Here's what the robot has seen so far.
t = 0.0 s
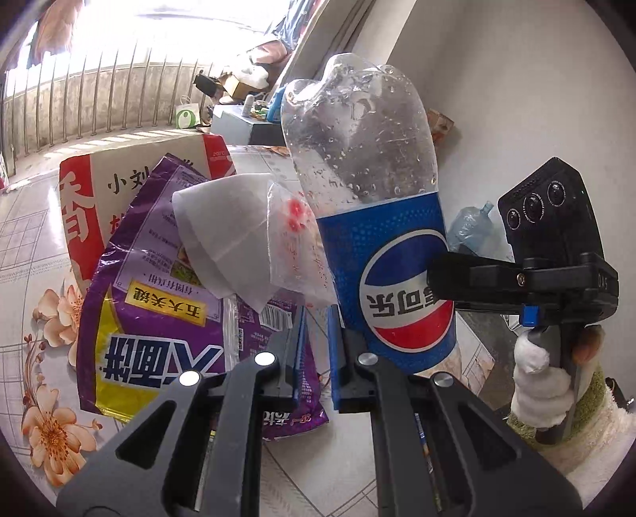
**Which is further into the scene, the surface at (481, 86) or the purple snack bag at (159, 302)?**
The surface at (481, 86)

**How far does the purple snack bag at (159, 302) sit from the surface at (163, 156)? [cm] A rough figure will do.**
Approx. 13 centimeters

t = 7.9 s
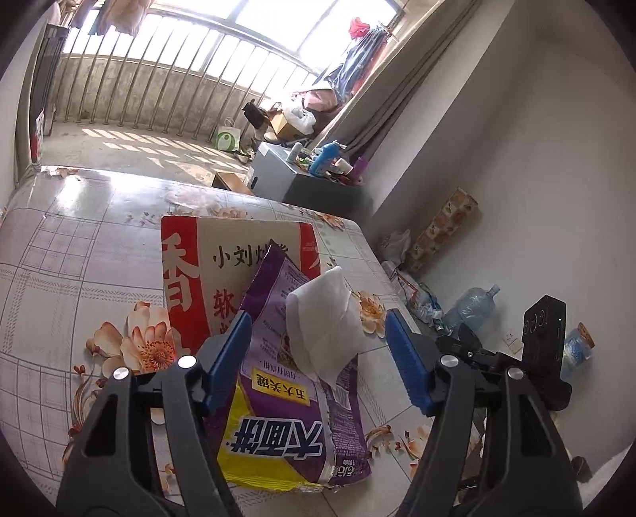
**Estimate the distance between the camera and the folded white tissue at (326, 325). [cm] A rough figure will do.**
Approx. 24 centimeters

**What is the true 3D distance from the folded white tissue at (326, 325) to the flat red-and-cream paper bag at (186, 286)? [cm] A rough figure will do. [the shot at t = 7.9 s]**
Approx. 14 centimeters

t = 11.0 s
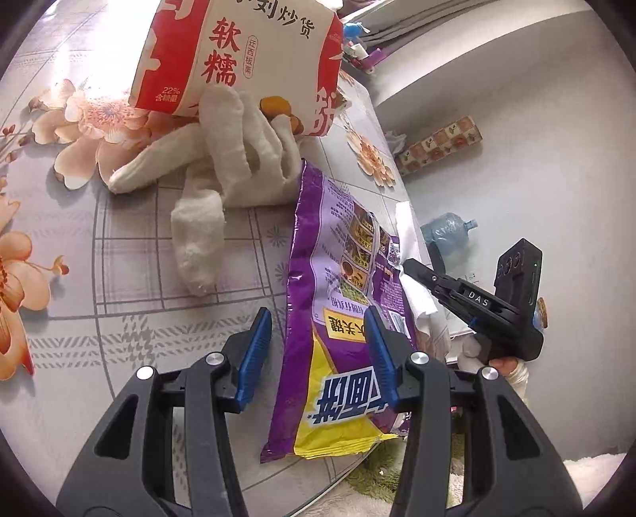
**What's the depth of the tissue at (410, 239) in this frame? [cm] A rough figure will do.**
Approx. 30 centimeters

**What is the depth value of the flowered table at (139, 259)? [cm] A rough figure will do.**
Approx. 10 centimeters

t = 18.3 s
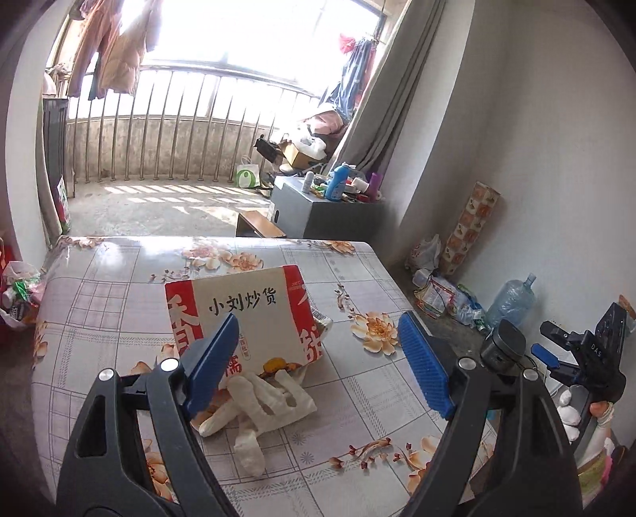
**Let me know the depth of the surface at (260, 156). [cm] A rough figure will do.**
Approx. 227 centimeters

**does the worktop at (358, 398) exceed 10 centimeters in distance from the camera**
Yes

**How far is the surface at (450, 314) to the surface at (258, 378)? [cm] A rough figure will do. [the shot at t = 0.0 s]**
Approx. 9 centimeters

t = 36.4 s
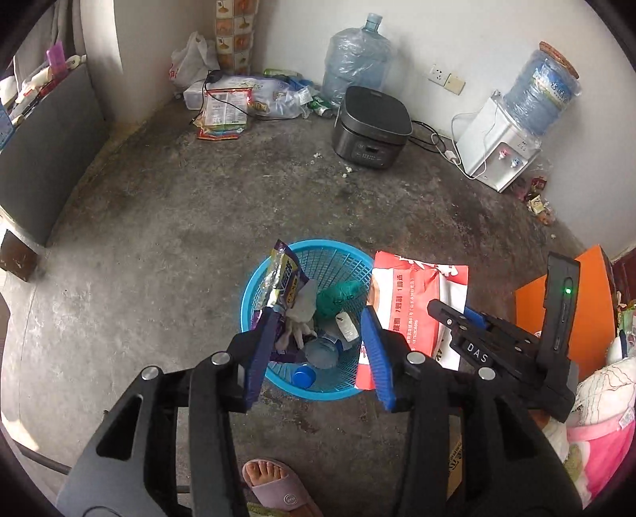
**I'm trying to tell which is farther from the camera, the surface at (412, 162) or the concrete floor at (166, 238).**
The surface at (412, 162)

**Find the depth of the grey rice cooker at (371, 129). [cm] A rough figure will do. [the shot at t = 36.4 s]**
Approx. 66 centimeters

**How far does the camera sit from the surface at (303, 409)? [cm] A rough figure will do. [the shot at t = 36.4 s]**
Approx. 48 centimeters

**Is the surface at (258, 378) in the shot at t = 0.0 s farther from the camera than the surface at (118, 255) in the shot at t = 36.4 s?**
No

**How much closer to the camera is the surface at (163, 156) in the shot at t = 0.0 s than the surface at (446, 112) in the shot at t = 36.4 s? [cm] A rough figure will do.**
82 centimeters

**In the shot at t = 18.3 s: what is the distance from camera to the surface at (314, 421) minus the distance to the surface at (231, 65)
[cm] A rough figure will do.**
Approx. -146 centimeters

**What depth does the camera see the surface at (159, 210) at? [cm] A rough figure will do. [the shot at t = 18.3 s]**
Approx. 144 centimeters

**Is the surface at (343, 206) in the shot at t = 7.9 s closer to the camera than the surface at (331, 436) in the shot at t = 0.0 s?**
No

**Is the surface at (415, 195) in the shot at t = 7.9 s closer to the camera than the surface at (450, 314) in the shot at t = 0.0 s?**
No

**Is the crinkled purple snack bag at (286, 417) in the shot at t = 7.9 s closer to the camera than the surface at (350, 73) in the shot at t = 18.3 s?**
Yes

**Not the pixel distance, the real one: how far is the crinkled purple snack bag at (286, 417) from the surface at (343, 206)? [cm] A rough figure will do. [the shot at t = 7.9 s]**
Approx. 140 centimeters

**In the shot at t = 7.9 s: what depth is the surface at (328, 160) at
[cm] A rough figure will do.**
Approx. 112 centimeters

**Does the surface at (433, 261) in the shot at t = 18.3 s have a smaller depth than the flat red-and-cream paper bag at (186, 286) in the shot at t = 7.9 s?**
No

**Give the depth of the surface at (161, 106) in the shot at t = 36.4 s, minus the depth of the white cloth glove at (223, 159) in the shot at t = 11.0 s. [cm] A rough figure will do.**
69 centimeters

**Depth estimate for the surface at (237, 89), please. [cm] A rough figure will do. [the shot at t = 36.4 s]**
Approx. 77 centimeters

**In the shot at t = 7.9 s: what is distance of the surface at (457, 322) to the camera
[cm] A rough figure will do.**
Approx. 141 centimeters

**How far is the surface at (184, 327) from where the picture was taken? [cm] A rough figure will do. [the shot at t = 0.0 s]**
Approx. 13 centimeters

